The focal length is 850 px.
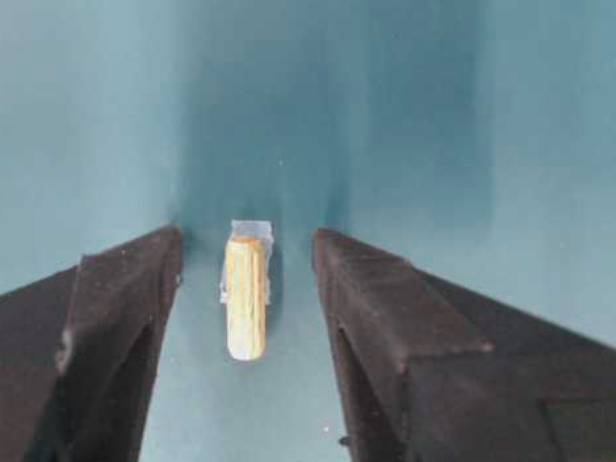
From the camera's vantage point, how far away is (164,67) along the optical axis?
0.17m

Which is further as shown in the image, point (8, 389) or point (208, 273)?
point (208, 273)

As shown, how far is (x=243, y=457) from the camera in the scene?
0.626ft

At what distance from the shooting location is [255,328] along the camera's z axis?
176 mm

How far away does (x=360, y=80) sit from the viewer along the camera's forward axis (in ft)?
0.56

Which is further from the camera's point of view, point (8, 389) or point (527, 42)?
point (527, 42)

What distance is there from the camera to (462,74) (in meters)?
0.17

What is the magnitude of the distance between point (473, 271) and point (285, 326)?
0.136 feet

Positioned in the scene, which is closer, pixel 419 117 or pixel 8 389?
pixel 8 389

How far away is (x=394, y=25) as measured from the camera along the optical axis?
6.68 inches

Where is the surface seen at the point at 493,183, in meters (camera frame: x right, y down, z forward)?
(0.038, -0.010, 0.178)

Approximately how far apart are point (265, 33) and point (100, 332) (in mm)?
82

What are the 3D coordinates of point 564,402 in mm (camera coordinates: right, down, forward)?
(24, 16, 81)

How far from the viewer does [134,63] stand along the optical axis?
0.17 metres

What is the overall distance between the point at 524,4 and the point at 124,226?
9.2cm

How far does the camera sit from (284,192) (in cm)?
17.7

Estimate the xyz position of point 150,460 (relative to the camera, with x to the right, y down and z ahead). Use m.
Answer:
(-0.035, 0.051, 0.190)

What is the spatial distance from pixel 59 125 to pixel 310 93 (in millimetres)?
52

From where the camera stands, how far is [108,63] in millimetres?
169

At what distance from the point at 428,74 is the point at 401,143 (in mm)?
15

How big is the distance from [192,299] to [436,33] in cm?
7.5
